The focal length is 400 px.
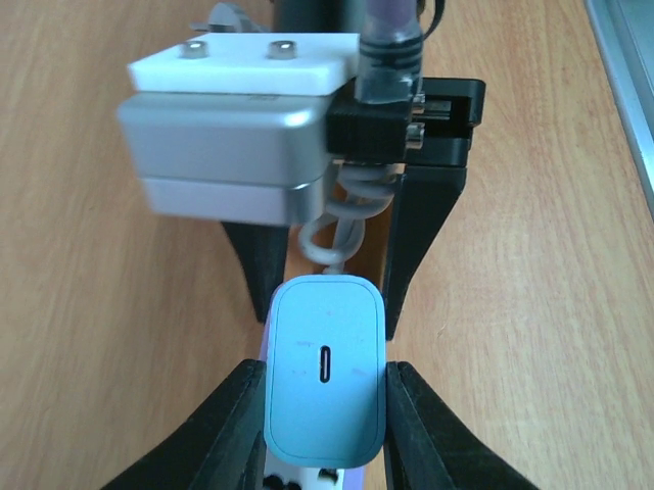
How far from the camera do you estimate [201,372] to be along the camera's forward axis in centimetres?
19.7

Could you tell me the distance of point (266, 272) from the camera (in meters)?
0.166

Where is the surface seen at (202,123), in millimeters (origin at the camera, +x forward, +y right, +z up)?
(74, -22, 22)

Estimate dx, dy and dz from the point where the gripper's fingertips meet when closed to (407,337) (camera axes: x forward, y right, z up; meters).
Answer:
(0.100, 0.040, -0.013)

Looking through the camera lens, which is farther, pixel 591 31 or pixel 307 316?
pixel 591 31

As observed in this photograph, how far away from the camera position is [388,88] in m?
0.077

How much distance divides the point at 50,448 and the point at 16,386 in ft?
0.125

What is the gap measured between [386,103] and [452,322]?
14.5cm

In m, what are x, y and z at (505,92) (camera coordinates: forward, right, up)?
(0.244, 0.111, 0.092)

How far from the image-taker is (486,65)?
0.252m

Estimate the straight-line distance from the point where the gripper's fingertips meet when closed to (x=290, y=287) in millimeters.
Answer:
24

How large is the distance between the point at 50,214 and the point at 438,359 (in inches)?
9.26

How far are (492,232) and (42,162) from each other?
0.275 metres

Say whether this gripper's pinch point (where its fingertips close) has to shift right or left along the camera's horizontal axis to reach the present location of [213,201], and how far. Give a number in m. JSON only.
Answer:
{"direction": "left", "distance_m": 0.024}

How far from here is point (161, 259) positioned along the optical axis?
22.1 centimetres

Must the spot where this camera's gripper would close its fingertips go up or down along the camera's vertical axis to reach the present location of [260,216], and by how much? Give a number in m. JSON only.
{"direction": "up", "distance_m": 0.039}

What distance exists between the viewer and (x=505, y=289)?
0.200 m

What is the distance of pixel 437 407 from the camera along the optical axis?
70 mm

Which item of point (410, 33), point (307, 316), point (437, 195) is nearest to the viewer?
point (410, 33)

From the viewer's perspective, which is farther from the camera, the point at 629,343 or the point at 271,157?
the point at 629,343

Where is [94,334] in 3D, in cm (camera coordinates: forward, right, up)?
(20.8, -12.0, -4.8)

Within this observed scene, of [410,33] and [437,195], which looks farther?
[437,195]

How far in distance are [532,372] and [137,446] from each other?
0.188 m

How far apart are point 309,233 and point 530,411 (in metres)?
0.131

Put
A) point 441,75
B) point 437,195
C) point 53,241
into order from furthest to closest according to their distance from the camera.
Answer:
point 441,75 > point 53,241 > point 437,195

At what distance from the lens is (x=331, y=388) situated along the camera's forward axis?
0.088 meters

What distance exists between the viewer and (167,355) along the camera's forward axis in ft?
0.659
